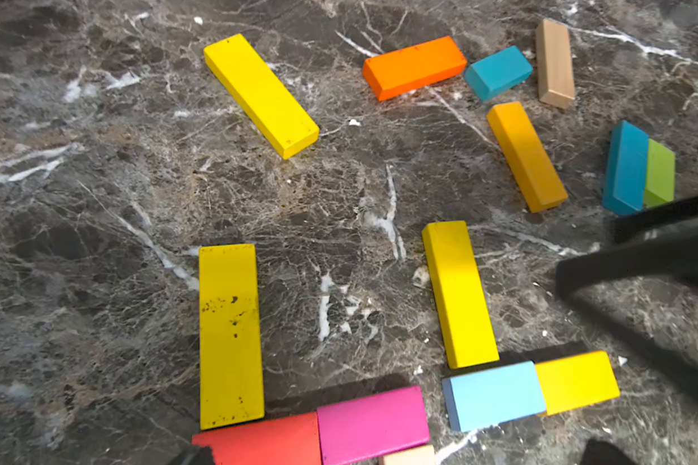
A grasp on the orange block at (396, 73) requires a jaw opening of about 3.3 centimeters.
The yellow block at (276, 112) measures 3.3 centimeters across.
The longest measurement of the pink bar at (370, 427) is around 5.9 centimeters.
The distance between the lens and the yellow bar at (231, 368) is 19.6 centimeters.
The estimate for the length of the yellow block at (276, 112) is 9.4 centimeters.
